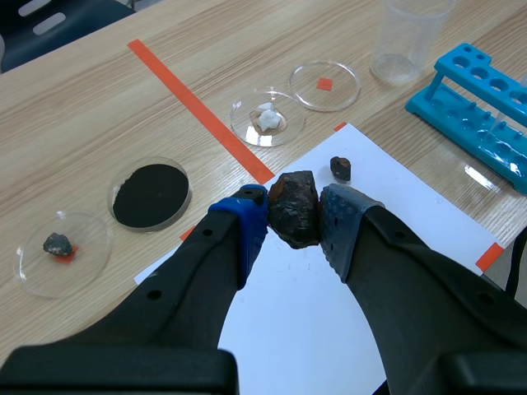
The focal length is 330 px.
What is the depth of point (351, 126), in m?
0.394
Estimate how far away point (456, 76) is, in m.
0.333
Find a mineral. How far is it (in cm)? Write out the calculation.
Location: (294, 205)
Edge pixels: (291, 172), (294, 249)
Span in the image = √((294 - 291)² + (249 - 172)²) = 77 px
Actual span ≈ 3.4 cm
Depth = focal length · actual span / span in the image = 330 · 3.4 / 77 = 14.6 cm
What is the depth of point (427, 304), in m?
0.081
